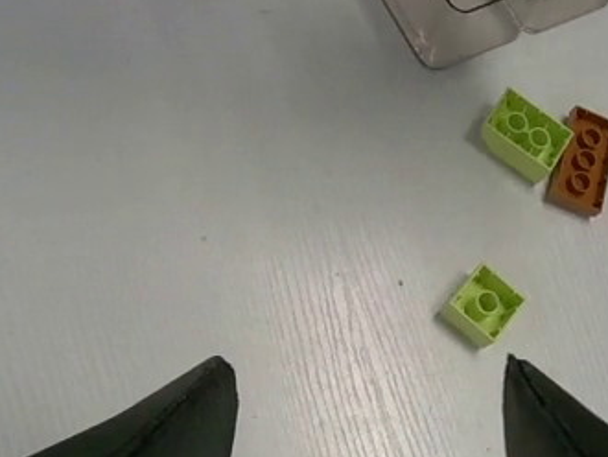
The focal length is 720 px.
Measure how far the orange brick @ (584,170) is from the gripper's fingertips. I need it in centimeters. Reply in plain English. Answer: Measured at the fingertips, my distance to the orange brick @ (584,170) is 32.3 cm.
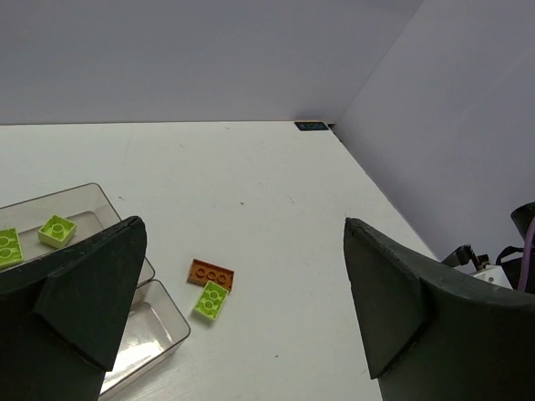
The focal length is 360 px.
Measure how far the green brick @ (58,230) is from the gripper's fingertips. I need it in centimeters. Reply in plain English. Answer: Measured at the fingertips, my distance to the green brick @ (58,230) is 39.8 cm.
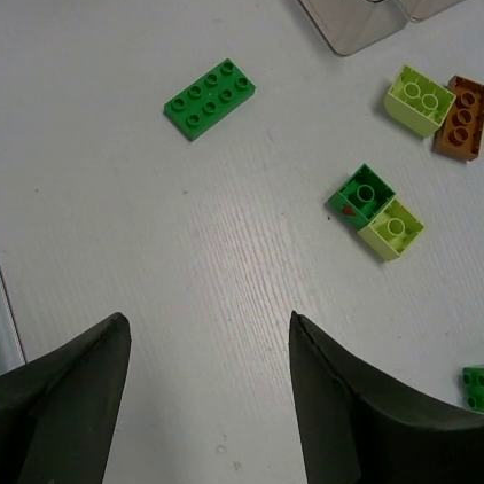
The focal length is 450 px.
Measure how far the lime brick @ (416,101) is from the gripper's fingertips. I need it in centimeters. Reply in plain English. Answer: Measured at the fingertips, my distance to the lime brick @ (416,101) is 28.6 cm.
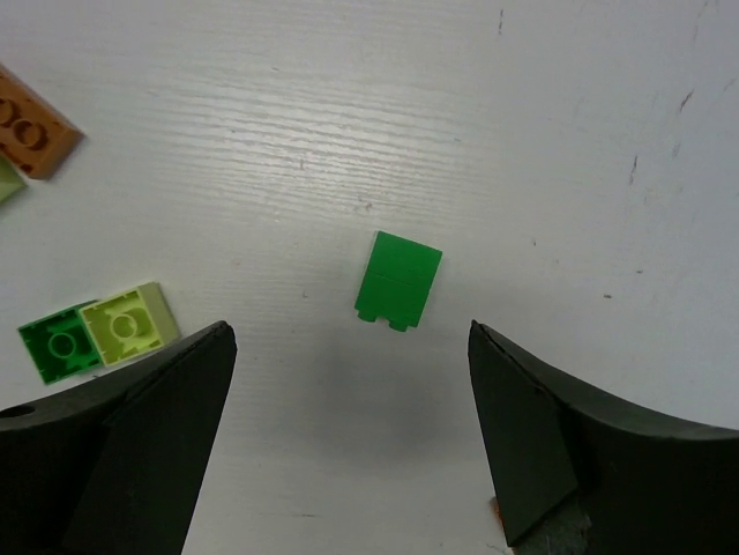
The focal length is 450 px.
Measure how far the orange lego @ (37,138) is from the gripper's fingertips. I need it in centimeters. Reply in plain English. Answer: Measured at the fingertips, my distance to the orange lego @ (37,138) is 19.2 cm.
